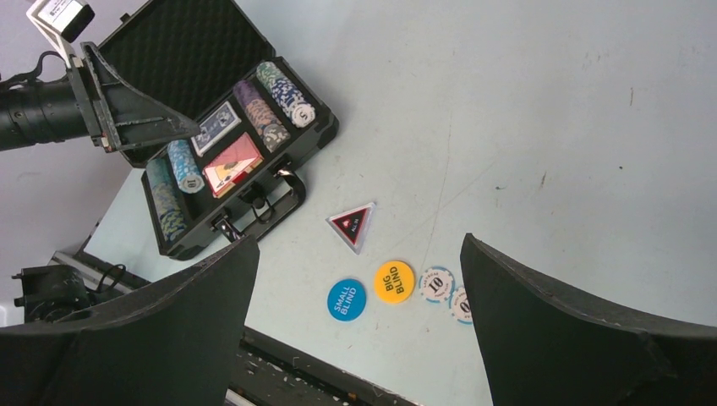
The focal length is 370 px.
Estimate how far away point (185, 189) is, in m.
0.579
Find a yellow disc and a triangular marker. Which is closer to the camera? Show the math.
Yellow disc: pixel (394, 281), depth ≈ 42.8 cm
Triangular marker: pixel (349, 223), depth ≈ 49.0 cm
Compare the depths: 42.8 < 49.0
Closer: yellow disc
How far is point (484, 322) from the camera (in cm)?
12.0
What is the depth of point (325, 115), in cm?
52.7
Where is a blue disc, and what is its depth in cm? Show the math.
Position in the image: (347, 295)
Edges: (347, 279), (347, 320)
Span in pixels = 320 - 279 = 41 px
Actual span ≈ 4.9 cm
Distance from the camera = focal length × actual span / span in pixels = 370 × 4.9 / 41 = 44.2 cm
